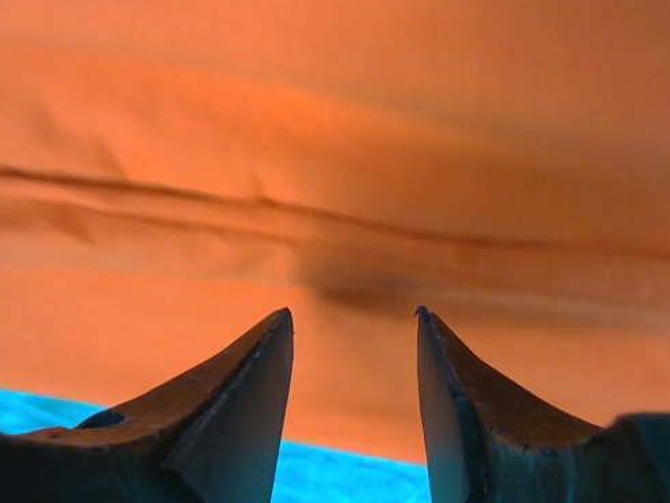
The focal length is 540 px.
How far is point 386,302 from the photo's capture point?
16.4 centimetres

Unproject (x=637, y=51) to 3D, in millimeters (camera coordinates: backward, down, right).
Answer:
(-118, -46, 69)

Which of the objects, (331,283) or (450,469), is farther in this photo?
(331,283)

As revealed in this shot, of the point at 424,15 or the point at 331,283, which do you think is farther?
the point at 331,283

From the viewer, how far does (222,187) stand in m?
0.15

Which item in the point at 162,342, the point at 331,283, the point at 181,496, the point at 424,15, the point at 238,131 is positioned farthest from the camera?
the point at 162,342

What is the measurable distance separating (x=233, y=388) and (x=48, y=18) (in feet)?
0.34

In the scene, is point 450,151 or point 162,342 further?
point 162,342

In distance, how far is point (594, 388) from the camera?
6.78 inches

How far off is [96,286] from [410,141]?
0.365 ft

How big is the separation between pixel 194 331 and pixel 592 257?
126 mm

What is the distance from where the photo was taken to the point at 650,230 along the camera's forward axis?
0.14m

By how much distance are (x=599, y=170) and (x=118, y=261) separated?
141mm

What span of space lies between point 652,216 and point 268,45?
109 millimetres

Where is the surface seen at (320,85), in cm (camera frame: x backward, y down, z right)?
(-13.4, -4.1, -0.3)

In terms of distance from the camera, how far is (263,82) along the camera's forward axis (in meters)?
0.14

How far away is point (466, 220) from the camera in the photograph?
0.15m

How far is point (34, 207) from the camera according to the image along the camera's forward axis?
0.529 ft

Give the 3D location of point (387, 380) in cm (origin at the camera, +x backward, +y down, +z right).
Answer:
(-18.2, 4.4, 1.8)

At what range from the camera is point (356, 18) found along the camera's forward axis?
125 millimetres

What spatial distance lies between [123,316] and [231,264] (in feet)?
0.15

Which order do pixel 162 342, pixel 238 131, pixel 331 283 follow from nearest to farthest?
1. pixel 238 131
2. pixel 331 283
3. pixel 162 342

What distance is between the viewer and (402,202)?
0.15 meters
